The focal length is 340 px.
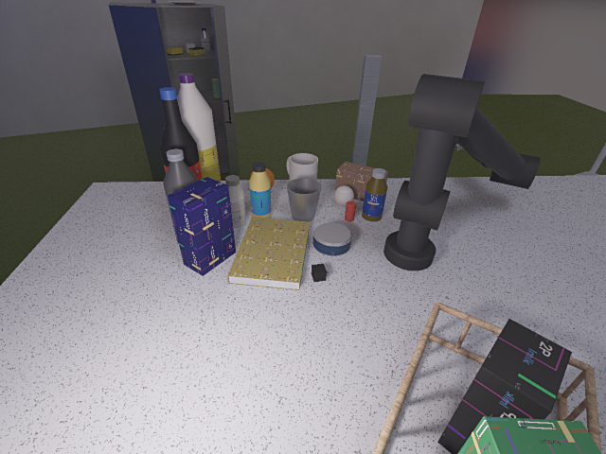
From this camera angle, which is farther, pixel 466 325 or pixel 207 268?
pixel 207 268

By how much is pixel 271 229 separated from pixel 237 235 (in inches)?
3.20

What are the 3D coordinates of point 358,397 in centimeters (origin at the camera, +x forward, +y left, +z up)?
(47.3, -7.8, -24.0)

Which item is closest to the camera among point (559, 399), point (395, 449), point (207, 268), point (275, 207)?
point (395, 449)

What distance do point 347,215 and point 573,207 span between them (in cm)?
63.5

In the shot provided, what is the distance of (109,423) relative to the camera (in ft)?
1.43

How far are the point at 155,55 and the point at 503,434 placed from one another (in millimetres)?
2321

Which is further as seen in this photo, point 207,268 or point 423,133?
point 207,268

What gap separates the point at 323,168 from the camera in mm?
2905

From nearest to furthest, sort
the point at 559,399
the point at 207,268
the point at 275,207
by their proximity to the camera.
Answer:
the point at 559,399 → the point at 207,268 → the point at 275,207

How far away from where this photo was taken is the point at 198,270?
2.162 ft

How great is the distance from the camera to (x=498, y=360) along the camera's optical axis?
1.104 feet

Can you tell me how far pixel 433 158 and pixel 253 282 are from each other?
38.7cm

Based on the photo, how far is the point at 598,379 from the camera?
1.656ft

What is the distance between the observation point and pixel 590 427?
0.37 meters

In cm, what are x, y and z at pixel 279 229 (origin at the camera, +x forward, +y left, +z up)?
(76.3, 5.3, -0.5)

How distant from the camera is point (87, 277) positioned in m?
0.65

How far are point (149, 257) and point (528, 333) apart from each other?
0.66 meters

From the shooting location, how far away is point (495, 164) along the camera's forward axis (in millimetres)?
692

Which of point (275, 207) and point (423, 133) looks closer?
point (423, 133)

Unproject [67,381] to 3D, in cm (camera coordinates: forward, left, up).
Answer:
(48.1, 33.6, -22.1)

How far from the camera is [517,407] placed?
0.32 metres

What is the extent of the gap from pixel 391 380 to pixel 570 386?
236 mm
